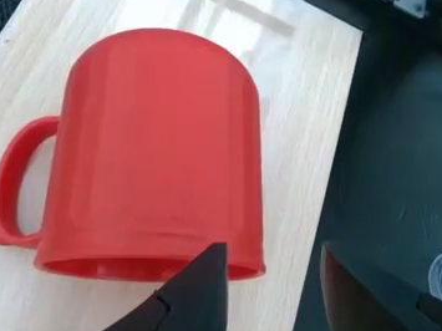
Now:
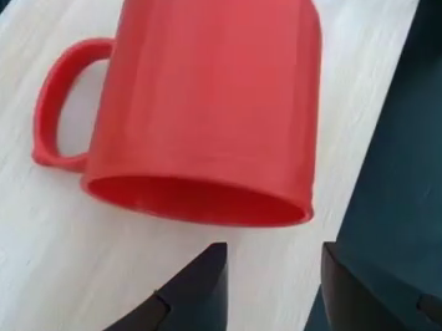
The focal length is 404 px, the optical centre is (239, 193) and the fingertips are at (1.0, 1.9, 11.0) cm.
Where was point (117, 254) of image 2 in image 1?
[87, 320]
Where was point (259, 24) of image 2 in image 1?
[188, 94]
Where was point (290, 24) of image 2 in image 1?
[221, 93]
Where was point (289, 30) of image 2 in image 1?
[221, 100]
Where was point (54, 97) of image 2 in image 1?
[11, 176]
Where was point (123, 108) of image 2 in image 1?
[64, 192]
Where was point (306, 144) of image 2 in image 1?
[248, 210]
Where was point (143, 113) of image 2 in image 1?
[82, 196]
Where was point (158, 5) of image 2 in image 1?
[92, 91]
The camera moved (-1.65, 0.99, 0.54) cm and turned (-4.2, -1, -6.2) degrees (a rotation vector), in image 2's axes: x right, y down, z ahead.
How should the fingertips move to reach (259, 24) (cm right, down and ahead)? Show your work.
In image 1: (188, 94)
Lens distortion: small
Corrected for the turn = (188, 94) rotated by (4.2, 1, 6.2) degrees = (207, 58)
Shift in x = 207 − 259 = -52 px
Pixels from centre = 207 − 239 = -32 px
Depth = (focal length × move right − pixels from centre × move ahead) ÷ shift = (404 × (-1.65) − (-32) × 0.54) ÷ (-52) = (-666.6 − (-17.28)) ÷ (-52) = -649.32 ÷ (-52) = 12.5 cm
Right of the camera = (x − centre x) × depth ÷ focal length = (259 − 239) × 12.5 ÷ 404 = 0.6 cm
Down from the camera = (y − centre y) × depth ÷ focal length = (24 − 193) × 12.5 ÷ 404 = -5.2 cm
From the fingertips = (right, down, depth) − fingertips = (0.6, -5.2, 12.5) − (1.0, 1.9, 11.0) = (-0.4, -7.1, 1.5) cm
Would closing now pinch that exact spot? no
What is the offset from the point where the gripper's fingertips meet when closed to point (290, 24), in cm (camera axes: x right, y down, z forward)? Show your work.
In image 1: (221, 93)
Lens distortion: small
Corrected for the turn = (221, 93) rotated by (4.2, 1, 6.2) degrees = (240, 60)
Shift in x = 240 − 290 = -50 px
Pixels from centre = 240 − 239 = 1 px
Depth = (focal length × move right − pixels from centre × move ahead) ÷ shift = (404 × (-1.65) − 1 × 0.54) ÷ (-50) = (-666.6 − 0.54) ÷ (-50) = -667.14 ÷ (-50) = 13.3 cm
Right of the camera = (x − centre x) × depth ÷ focal length = (290 − 239) × 13.3 ÷ 404 = 1.7 cm
Down from the camera = (y − centre y) × depth ÷ focal length = (24 − 193) × 13.3 ÷ 404 = -5.6 cm
From the fingertips = (right, down, depth) − fingertips = (1.7, -5.6, 13.3) − (1.0, 1.9, 11.0) = (0.7, -7.5, 2.3) cm
Would closing now pinch that exact spot? no
